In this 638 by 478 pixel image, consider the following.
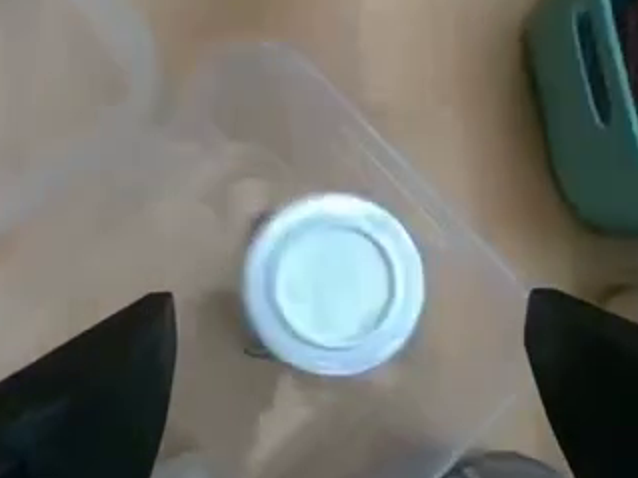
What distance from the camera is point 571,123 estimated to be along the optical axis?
257mm

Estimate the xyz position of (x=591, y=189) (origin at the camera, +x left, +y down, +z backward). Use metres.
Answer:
(-0.106, -0.020, -0.258)

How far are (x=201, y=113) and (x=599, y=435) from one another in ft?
0.704

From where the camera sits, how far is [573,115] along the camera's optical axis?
0.833ft

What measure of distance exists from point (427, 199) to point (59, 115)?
158 mm

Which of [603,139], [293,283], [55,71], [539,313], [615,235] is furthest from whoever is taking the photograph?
[615,235]

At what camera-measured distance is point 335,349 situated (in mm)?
157

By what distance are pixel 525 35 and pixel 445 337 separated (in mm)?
141

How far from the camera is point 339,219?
0.161 m

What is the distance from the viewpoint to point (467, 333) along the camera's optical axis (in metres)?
0.275

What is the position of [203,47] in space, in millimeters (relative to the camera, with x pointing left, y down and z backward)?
(50, -82, -271)

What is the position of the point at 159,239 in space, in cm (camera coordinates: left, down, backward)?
(6.5, 0.0, -26.0)

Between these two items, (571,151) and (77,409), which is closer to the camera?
(77,409)

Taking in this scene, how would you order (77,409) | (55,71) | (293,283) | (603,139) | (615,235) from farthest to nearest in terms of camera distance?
1. (615,235)
2. (55,71)
3. (603,139)
4. (293,283)
5. (77,409)

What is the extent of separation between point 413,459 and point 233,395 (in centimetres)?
7.7

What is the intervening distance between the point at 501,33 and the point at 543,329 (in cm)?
22.4

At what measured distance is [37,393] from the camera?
6.9cm

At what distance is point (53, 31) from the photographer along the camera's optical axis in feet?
0.858

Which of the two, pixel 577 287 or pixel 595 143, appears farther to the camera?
pixel 577 287

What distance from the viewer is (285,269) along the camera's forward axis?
0.513ft

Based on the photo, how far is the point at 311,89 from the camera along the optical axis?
0.907 ft

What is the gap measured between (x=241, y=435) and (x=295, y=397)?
0.084ft

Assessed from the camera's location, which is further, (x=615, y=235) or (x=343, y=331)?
(x=615, y=235)
